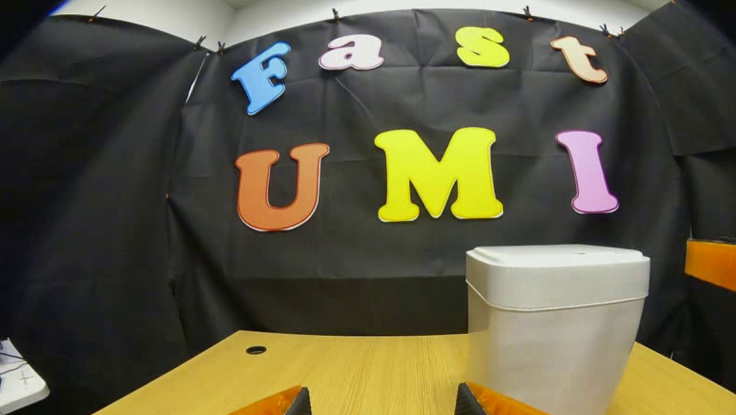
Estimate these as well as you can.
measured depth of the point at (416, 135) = 837 mm
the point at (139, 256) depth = 699 mm
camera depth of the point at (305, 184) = 849 mm
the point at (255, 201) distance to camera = 854 mm
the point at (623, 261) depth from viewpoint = 214 mm
